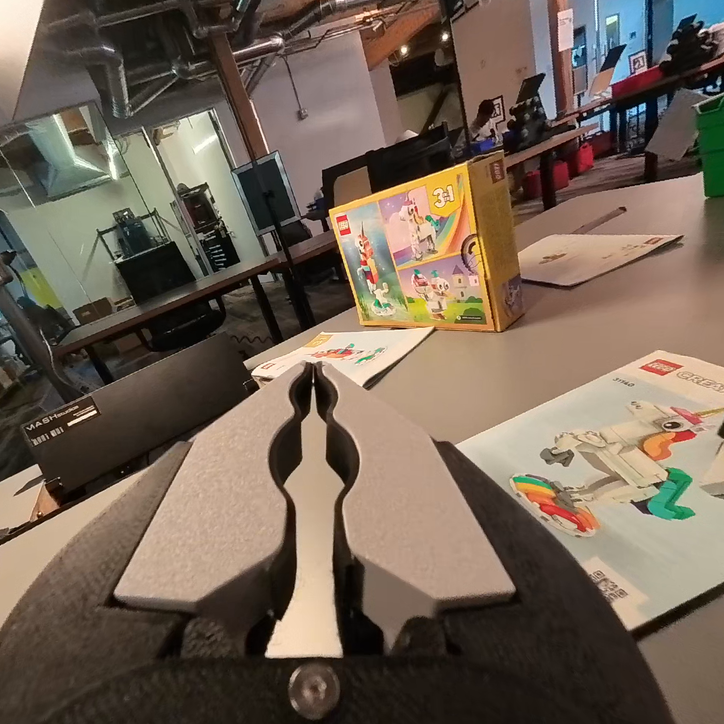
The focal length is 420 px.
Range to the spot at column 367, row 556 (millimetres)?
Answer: Roughly 68mm.
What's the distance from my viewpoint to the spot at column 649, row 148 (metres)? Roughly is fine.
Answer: The camera is 3.98m from the spot at column 649, row 148.
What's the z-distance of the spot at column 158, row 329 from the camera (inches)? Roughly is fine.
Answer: Maybe 110in.
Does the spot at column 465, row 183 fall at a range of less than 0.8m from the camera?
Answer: Yep
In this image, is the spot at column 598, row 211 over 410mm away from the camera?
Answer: Yep
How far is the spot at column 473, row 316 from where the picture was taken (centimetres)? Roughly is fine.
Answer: About 41cm from the camera.
